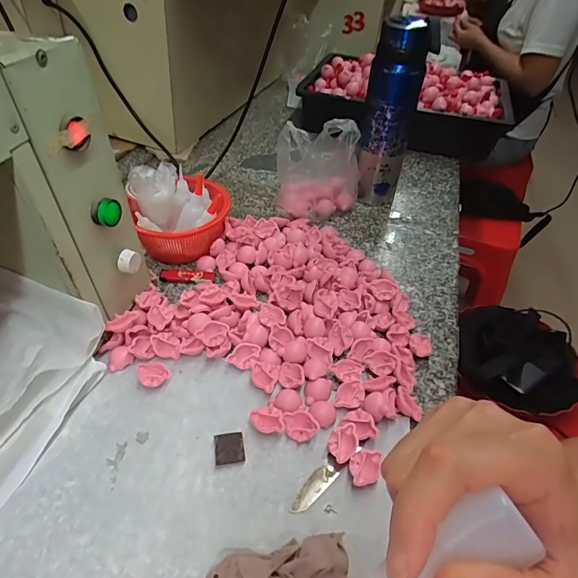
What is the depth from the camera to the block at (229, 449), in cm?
38.8
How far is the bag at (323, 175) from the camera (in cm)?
65.8
